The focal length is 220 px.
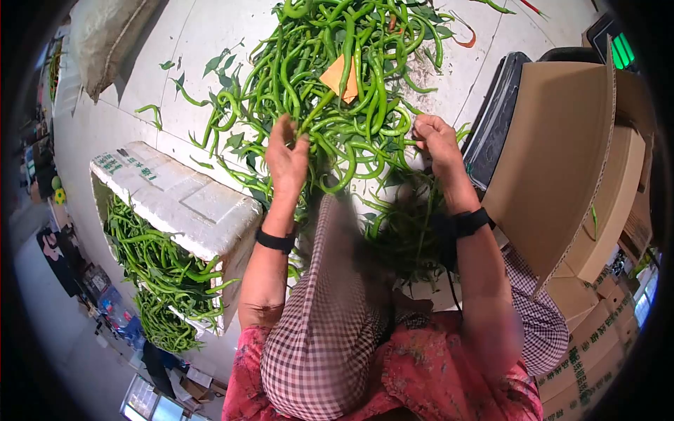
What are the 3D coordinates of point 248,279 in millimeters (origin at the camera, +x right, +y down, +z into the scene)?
(-148, 134, 316)

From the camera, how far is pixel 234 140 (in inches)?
19.10

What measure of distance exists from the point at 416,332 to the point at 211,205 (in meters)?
0.49

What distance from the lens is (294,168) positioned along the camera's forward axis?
0.32 m

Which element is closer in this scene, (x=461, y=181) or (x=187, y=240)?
(x=461, y=181)

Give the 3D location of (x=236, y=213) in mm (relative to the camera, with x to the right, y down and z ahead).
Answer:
(-243, 36, 473)

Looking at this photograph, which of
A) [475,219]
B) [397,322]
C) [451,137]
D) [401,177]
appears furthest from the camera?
[401,177]

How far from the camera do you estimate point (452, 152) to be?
0.30m

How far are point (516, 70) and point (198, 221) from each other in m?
0.76

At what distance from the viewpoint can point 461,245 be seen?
29.3cm

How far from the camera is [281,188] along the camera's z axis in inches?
12.77

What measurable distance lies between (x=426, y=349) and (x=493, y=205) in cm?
30.7

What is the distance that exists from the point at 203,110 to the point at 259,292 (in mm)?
477

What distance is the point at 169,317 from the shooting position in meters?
0.59

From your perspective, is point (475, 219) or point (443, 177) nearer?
point (475, 219)

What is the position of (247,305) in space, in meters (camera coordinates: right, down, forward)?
(-0.146, 0.173, 0.295)

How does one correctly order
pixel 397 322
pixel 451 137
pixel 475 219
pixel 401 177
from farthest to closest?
pixel 401 177 > pixel 397 322 > pixel 451 137 > pixel 475 219

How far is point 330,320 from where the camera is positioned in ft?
0.63

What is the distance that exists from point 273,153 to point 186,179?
34.9cm

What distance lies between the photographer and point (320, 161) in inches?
19.15

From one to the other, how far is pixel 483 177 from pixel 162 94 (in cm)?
90.1

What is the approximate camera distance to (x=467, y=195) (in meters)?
0.28

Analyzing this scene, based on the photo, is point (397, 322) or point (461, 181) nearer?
point (461, 181)
